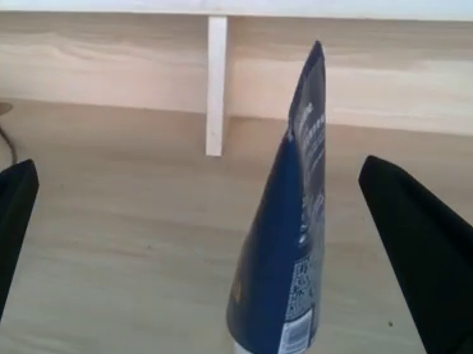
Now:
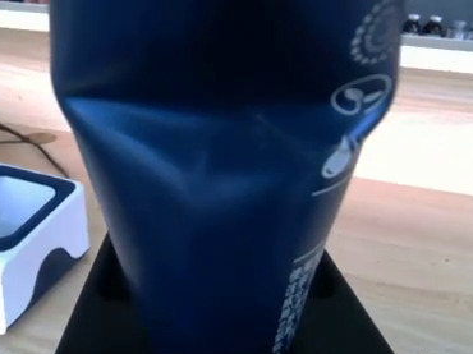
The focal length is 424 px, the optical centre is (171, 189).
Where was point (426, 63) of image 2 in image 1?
[341, 12]
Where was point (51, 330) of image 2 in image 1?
out of view
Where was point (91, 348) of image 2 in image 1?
on the gripper
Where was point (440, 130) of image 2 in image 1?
[379, 72]
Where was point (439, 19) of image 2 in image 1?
out of view
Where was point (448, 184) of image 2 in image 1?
[392, 125]
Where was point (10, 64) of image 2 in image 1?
out of view
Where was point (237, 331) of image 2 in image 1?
moved
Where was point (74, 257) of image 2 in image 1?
hidden
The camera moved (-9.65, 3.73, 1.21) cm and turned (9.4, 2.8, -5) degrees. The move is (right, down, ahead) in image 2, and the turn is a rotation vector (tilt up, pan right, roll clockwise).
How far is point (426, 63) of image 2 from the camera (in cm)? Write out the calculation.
Match in image 1: (341, 12)
Lens distortion: small
With the camera's turn undone = (341, 12) rotated by (-9.4, -2.8, 5) degrees = (321, 105)
Parallax in x = 321 - 426 = -105 px
Pixels from centre = 321 - 171 = 150 px
Depth = (focal length × move right - pixels from centre × move ahead) / parallax = (424 × (-9.65) - 150 × 1.21) / (-105) = (-4091.6 - 181.5) / (-105) = -4273.1 / (-105) = 40.7 cm
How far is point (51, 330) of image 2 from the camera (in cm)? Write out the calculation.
Match in image 1: out of view, so can't triangulate
Depth by eye ≈ 30.4 cm
